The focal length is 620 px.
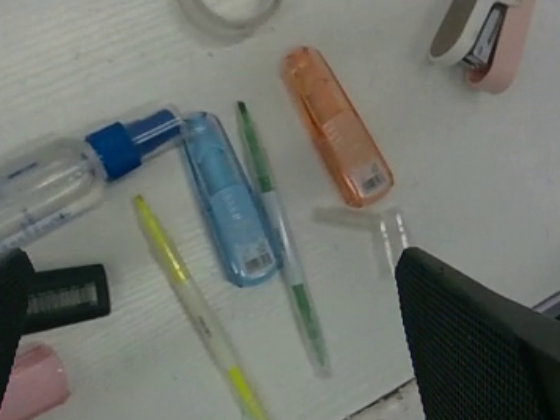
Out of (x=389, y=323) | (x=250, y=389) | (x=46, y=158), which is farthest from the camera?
(x=389, y=323)

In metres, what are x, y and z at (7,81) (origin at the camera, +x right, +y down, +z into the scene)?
(-0.119, -0.056, 0.258)

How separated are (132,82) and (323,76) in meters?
0.091

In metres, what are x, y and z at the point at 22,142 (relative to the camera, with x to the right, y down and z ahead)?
(-0.113, -0.030, 0.261)

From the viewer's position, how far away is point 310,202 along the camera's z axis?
31.2 cm

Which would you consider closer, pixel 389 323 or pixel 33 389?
pixel 33 389

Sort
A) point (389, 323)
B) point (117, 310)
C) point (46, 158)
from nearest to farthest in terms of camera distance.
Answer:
point (46, 158), point (117, 310), point (389, 323)

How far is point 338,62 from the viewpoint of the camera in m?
0.313

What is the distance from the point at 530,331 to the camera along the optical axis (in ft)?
0.312

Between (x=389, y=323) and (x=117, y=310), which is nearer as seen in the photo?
(x=117, y=310)

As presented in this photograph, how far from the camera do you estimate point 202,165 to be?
281mm

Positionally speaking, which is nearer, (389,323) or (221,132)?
(221,132)

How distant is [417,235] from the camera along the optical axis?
33.6 cm

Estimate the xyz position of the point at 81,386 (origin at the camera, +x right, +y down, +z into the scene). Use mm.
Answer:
(-91, 81, 277)

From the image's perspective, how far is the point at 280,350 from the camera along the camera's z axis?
0.311 m

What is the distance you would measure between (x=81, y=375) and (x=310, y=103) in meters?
0.167

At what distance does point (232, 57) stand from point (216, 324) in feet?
0.420

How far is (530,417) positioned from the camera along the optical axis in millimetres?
87

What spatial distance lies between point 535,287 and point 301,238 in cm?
15.1

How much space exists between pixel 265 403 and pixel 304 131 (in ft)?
0.451

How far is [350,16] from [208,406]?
0.208m

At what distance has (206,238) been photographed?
0.963 ft

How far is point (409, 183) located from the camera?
0.332 metres
